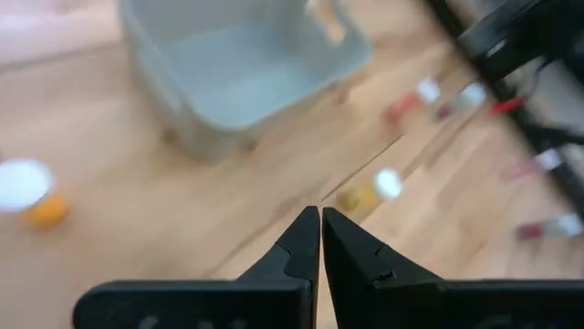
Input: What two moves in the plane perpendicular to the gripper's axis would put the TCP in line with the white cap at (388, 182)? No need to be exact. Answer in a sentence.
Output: The sideways and vertical offset from the gripper's axis to the white cap at (388, 182) is 3 in to the right and 2 in down.
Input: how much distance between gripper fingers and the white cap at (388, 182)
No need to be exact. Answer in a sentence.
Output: Right now, the white cap at (388, 182) is 7 in from the gripper tips.
